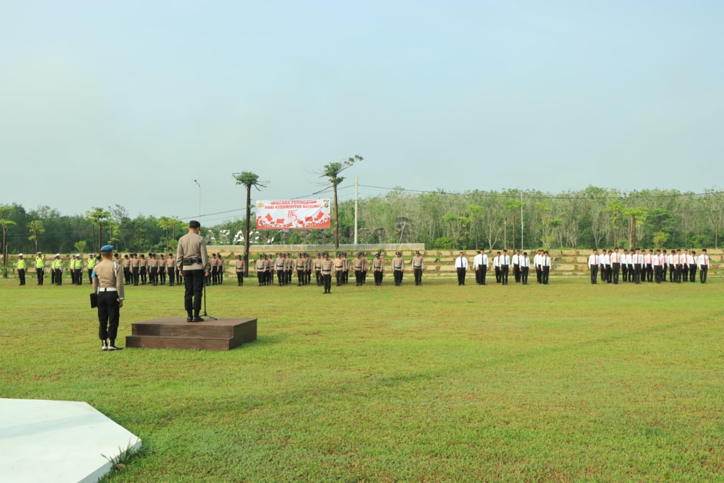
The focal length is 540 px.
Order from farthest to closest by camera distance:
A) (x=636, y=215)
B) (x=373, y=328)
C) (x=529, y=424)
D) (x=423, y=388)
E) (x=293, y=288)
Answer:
(x=636, y=215) > (x=293, y=288) > (x=373, y=328) > (x=423, y=388) > (x=529, y=424)

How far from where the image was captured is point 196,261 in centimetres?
888

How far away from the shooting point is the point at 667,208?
76938 millimetres

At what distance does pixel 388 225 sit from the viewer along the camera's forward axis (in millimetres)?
75625

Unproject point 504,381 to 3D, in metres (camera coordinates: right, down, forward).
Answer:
(1.56, 1.53, 5.98)

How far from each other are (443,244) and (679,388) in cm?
4986

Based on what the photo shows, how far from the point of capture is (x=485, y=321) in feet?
37.0

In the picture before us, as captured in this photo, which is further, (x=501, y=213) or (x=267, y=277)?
(x=501, y=213)

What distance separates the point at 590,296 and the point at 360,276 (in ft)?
39.1

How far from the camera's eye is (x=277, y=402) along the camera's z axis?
520cm

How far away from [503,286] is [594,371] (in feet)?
59.2

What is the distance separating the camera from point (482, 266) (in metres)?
26.2

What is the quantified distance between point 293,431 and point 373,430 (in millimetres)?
644

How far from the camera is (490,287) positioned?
23.8m

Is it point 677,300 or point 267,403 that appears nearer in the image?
point 267,403

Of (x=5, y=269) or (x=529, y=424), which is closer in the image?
(x=529, y=424)

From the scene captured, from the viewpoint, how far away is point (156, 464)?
3.74m

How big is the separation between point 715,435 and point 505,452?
1.73 metres

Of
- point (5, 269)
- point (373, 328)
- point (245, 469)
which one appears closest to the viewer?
point (245, 469)

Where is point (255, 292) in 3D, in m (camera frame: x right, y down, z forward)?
(-4.27, 2.05, 21.89)

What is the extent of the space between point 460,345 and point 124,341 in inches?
218

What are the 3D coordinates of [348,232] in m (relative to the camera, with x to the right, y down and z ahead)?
(-1.69, -1.10, 66.19)

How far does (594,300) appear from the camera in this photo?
633 inches
